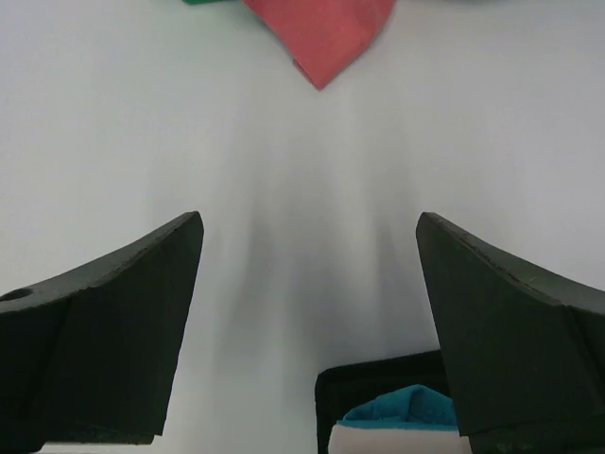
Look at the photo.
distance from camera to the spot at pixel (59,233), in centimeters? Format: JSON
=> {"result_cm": 23.0}
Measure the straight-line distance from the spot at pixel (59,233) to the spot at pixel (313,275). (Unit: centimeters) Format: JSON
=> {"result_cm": 17.0}
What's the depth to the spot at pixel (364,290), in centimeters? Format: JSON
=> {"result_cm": 21.1}
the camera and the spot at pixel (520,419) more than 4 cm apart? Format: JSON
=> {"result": true}
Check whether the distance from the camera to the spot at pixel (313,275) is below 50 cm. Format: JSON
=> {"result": true}
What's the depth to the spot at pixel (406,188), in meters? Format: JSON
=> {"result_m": 0.229}
